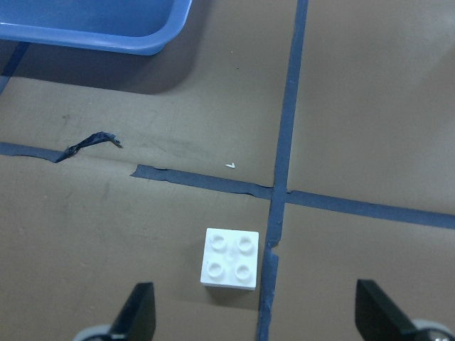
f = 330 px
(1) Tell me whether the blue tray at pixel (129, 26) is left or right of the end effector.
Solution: Easy: left.
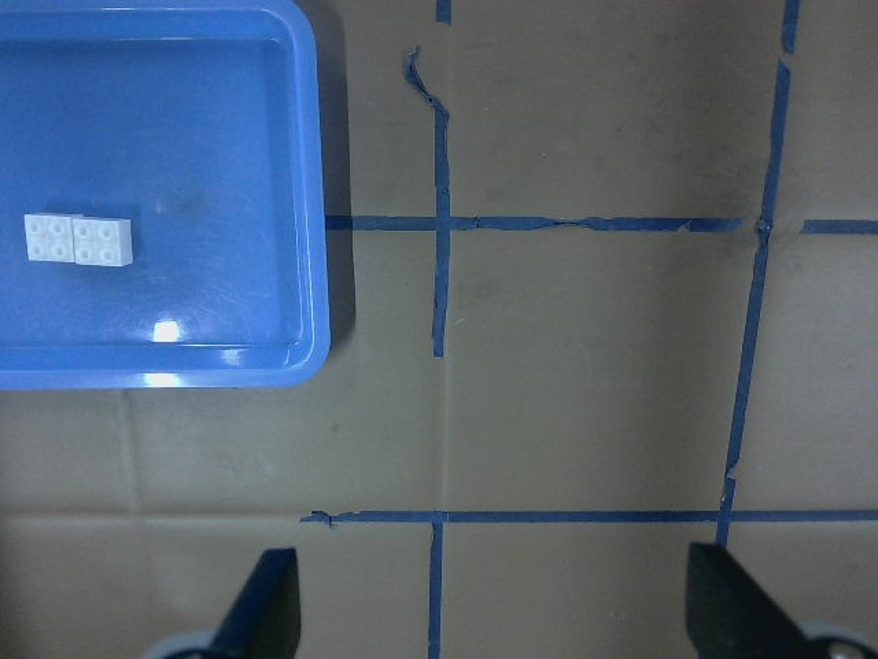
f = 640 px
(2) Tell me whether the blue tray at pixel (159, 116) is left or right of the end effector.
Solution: Easy: left.
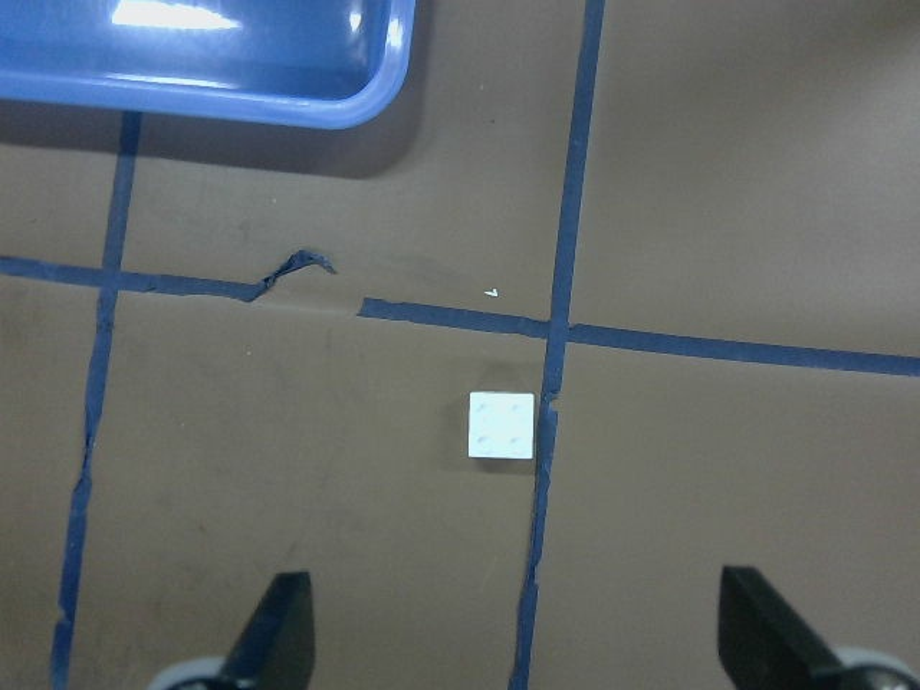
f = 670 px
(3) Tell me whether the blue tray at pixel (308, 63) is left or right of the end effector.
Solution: Easy: left.
